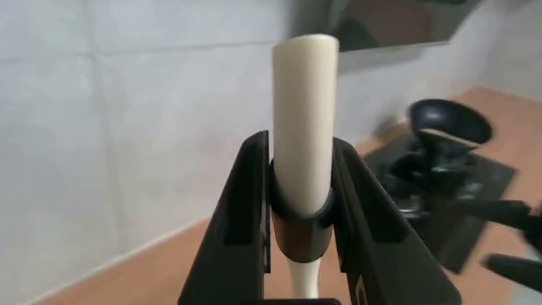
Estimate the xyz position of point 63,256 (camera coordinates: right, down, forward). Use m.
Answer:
(-0.376, 0.189, 0.582)

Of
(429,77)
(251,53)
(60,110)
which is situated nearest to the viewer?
(60,110)

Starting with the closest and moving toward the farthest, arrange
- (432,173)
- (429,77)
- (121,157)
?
(121,157) → (432,173) → (429,77)

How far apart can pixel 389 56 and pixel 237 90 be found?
58.7 centimetres

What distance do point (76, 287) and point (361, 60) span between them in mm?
883

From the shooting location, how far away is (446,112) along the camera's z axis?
3.943 ft

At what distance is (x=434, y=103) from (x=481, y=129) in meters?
0.187

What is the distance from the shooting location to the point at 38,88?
45.3 centimetres

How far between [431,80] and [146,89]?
1267 millimetres

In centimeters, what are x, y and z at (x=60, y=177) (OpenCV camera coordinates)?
(-34.0, 4.1, 52.2)

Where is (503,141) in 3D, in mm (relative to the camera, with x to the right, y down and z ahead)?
(952, -47, 1312)

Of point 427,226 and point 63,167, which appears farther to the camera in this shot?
point 427,226

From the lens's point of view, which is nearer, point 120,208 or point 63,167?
point 63,167

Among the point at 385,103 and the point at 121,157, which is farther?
the point at 385,103

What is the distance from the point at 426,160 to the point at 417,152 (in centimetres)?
7.5

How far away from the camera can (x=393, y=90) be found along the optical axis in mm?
1188

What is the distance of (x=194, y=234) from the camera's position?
0.736 m

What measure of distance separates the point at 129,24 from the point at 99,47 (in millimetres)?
59

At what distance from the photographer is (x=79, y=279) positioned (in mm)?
600

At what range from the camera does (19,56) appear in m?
0.423

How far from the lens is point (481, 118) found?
1.132 m

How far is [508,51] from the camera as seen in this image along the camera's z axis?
182.3 cm

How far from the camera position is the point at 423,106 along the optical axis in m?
1.198
